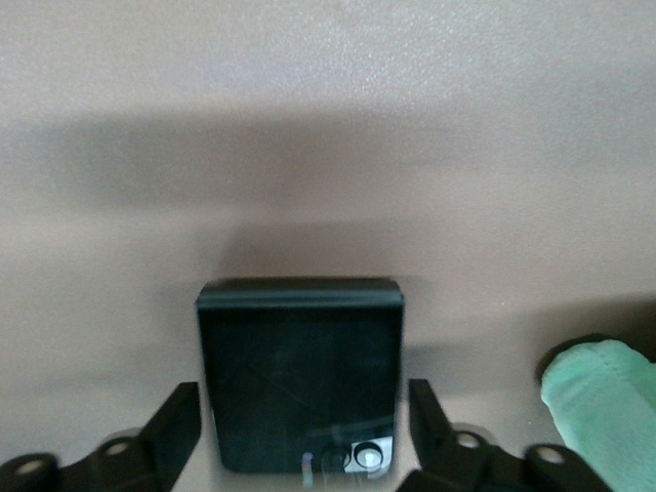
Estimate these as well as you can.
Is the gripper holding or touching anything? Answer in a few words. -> Glossy black object between fingers; contact unclear
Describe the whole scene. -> A glossy black, squarish object lies on a pale, slightly shiny surface, between two black gripper fingers. Its shiny face reflects some light and shapes near the bottom. At the right edge is a soft mint-green fabric item with a dark edge, and soft shadows fall across the surface.
Are the camera and the spot located at [299, 375] separated by more than 32 cm? (yes/no) -> no
distance from the spot located at [299, 375] to point [351, 314]? (in cm) Answer in a sentence. -> That's roughly 2.9 cm.
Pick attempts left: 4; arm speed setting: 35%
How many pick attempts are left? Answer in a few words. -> 4 attempts
How far away does point [410, 173] sit from the point where this was shot? (in cm) Answer in a sentence. -> Point [410, 173] sits about 13.4 cm away.
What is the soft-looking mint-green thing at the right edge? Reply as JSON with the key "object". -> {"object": "mint-green fabric item"}
